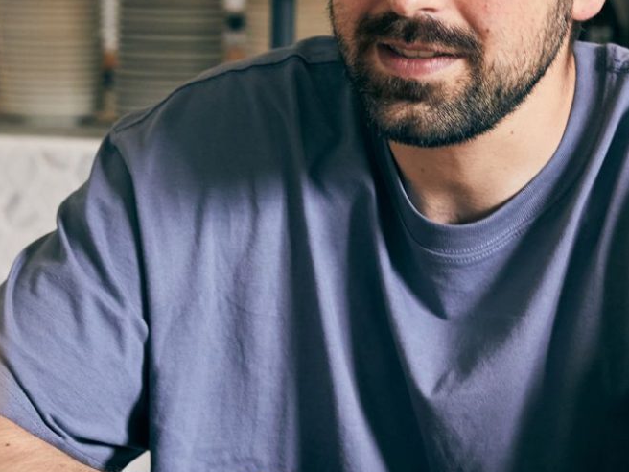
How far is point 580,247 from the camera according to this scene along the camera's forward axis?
5.01 feet

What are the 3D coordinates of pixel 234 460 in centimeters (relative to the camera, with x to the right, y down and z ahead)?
(-7, 20, 156)

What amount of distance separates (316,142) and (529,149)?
0.64 ft

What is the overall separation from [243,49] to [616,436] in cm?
175

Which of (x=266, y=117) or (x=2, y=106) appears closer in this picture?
(x=266, y=117)

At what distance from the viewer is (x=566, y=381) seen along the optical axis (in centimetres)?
151

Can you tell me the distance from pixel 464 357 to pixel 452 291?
0.06 meters

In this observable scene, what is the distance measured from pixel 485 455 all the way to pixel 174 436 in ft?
0.91

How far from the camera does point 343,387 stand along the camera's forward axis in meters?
1.52

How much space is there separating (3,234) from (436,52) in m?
1.33

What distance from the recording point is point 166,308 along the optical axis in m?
1.54

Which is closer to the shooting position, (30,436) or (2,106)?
(30,436)

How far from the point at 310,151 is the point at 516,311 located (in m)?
0.24

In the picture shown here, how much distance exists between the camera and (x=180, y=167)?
1.56 m

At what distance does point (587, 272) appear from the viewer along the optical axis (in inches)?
59.4

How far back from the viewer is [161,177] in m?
1.55

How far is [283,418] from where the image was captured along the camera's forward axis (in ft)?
5.10

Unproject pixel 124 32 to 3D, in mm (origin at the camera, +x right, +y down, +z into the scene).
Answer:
(-301, -323, 2715)

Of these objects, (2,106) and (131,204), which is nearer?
(131,204)

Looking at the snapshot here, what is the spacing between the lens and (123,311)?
152cm

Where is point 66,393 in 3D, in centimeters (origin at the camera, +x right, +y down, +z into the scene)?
(-22, 14, 149)
